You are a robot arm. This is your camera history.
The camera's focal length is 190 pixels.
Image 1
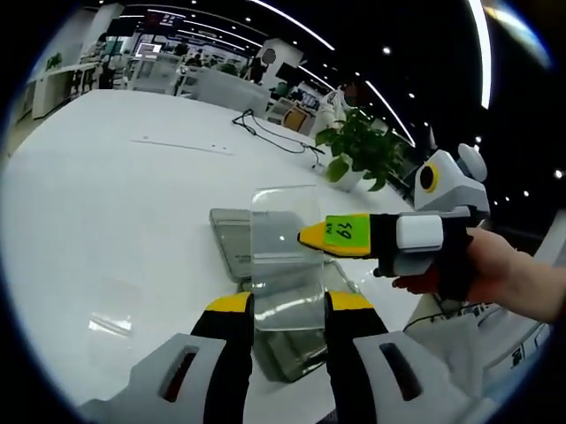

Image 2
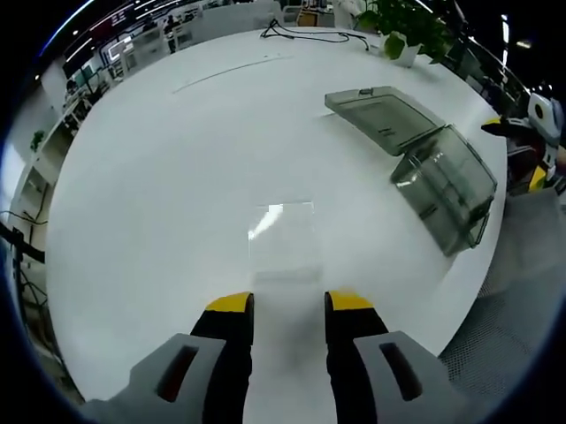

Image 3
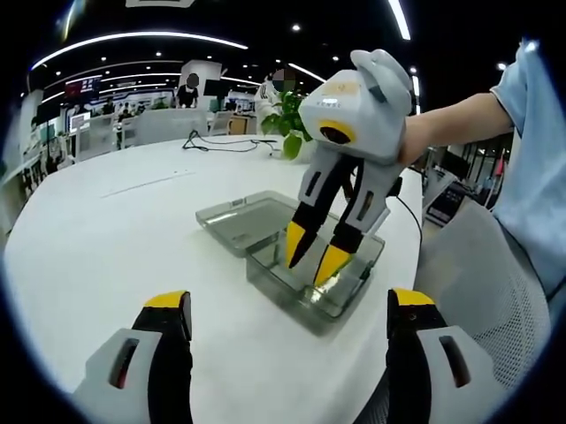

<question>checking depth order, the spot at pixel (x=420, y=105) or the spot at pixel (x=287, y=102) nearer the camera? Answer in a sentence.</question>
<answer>Between the spot at pixel (x=420, y=105) and the spot at pixel (x=287, y=102), the one more in the foreground is the spot at pixel (x=287, y=102).</answer>
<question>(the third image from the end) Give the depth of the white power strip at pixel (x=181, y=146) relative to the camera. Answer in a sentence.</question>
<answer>From the lens, the white power strip at pixel (x=181, y=146) is about 0.388 m away.</answer>
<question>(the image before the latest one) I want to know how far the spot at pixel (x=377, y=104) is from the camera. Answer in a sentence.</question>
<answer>The spot at pixel (x=377, y=104) appears at a camera distance of 0.210 m.</answer>
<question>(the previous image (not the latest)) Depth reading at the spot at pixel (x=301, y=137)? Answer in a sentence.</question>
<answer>From where the picture was taken, the spot at pixel (x=301, y=137) is about 0.202 m away.</answer>
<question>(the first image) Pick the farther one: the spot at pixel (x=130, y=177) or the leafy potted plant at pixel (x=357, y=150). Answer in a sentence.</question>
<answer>Of the spot at pixel (x=130, y=177) and the leafy potted plant at pixel (x=357, y=150), the more remote from the camera is the leafy potted plant at pixel (x=357, y=150).</answer>
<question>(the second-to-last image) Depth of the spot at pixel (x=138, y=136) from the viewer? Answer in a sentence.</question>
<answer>The range from the camera to the spot at pixel (x=138, y=136) is 0.217 m.</answer>
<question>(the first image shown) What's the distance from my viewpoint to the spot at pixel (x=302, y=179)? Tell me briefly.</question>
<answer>The depth of the spot at pixel (x=302, y=179) is 0.581 m.</answer>
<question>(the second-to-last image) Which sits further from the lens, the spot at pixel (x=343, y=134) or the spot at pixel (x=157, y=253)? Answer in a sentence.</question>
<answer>Between the spot at pixel (x=157, y=253) and the spot at pixel (x=343, y=134), the one lying at greater depth is the spot at pixel (x=343, y=134).</answer>
